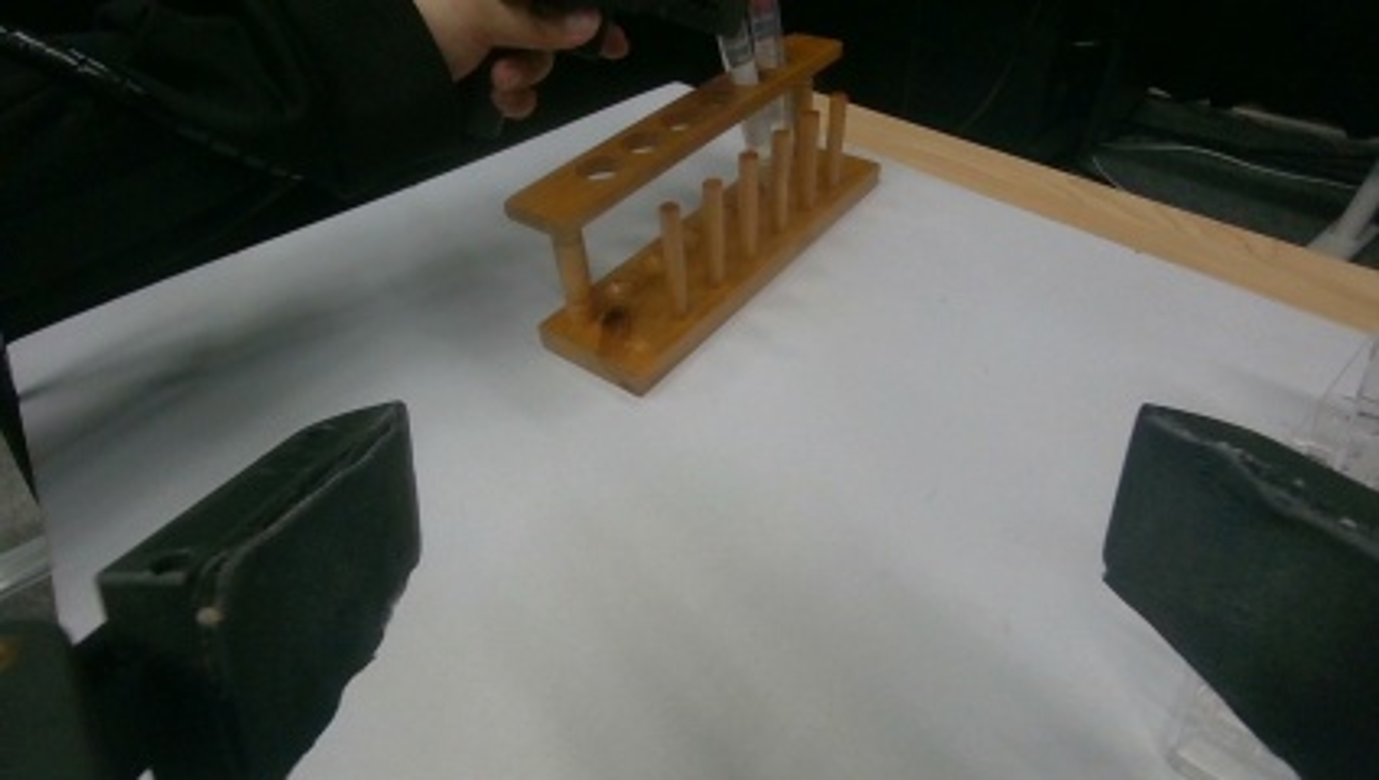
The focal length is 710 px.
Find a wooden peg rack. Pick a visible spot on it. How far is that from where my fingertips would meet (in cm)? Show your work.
Where the fingertips would meet: pixel (744, 430), depth ≈ 11.2 cm
Wooden peg rack: pixel (635, 320), depth ≈ 35.0 cm
Forward = object depth - fingertip depth = 35.0 - 11.2 = 23.8 cm
Right of the fingertips ≈ -3.5 cm
Down from the fingertips ≈ -4.1 cm
Total distance = √(forward² + right² + down²) = √(23.8² + (-3.5)² + (-4.1)²) = 24.4 cm
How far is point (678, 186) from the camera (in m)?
0.479
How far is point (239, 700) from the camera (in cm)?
5.8
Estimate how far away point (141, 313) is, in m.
0.414
